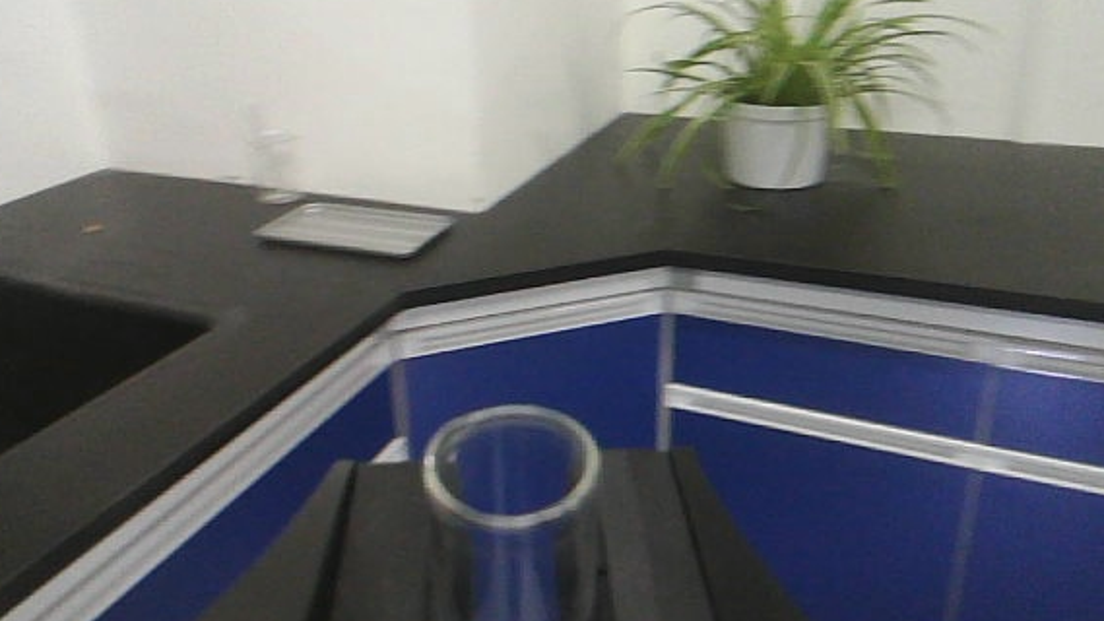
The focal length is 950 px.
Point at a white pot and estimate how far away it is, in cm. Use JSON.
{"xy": [773, 144], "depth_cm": 139.1}
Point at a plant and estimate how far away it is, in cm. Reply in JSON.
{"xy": [850, 55], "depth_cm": 137.9}
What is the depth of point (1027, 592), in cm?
121.2
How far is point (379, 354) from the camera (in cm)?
112.4
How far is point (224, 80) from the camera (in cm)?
142.8
